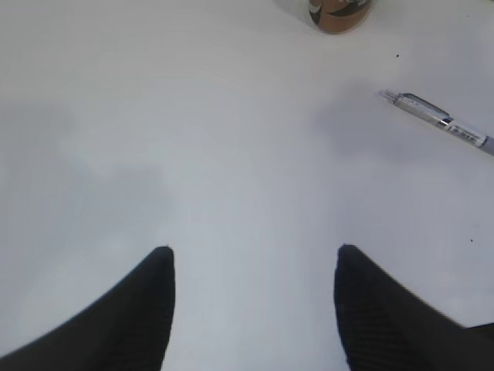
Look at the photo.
[request] what's the in-plane offset to the grey pen at [409, 102] from the tool tip's line
I need it in cm. Answer in a sentence.
[reply] The end effector points straight at the grey pen at [409, 102] after shifting 14 cm right and 1 cm up.
[request] What is the up/down distance the TCP must travel in the tool frame to align with the coffee bottle at [335, 15]? I need it in cm. Answer in a sentence.
[reply] Aligning the fingers with the coffee bottle at [335, 15], as seen in the wrist camera, takes a vertical move of 8 cm up.
[request] How far do I shift left or right to line up with the coffee bottle at [335, 15]? I need it in cm. Answer in a sentence.
[reply] The side-to-side move that centers the gripper on the coffee bottle at [335, 15] is 7 cm right.
[request] How far should I advance the hand so its fingertips are level with the coffee bottle at [335, 15]? I need it in cm. Answer in a sentence.
[reply] Along the gripper's pointing direction, the coffee bottle at [335, 15] lies ahead of the fingertips by 26 cm.
[request] Depth estimate for the grey pen at [409, 102], please. I need it in cm. Answer in a sentence.
[reply] Looking through the camera, the grey pen at [409, 102] is about 34 cm away.
